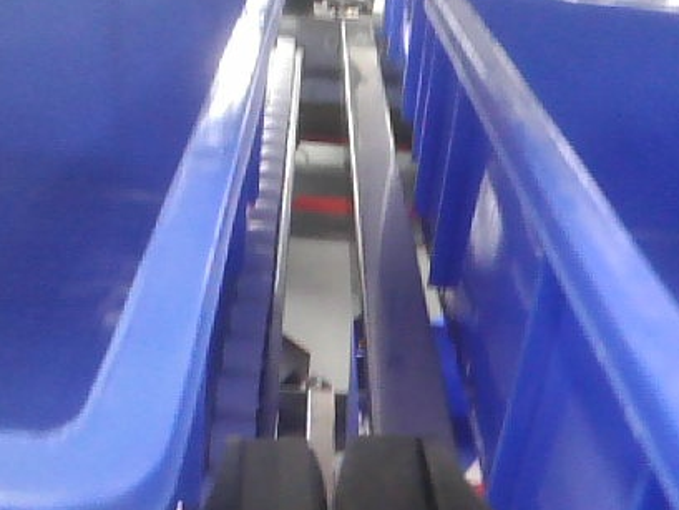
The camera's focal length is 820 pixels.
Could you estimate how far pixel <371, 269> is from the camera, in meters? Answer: 0.532 m
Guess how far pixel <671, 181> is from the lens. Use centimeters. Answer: 59.7 cm
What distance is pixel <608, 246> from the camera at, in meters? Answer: 0.229 m
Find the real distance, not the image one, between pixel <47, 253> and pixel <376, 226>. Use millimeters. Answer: 218 mm
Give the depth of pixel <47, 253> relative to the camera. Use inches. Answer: 20.1 in
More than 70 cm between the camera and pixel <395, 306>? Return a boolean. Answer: false
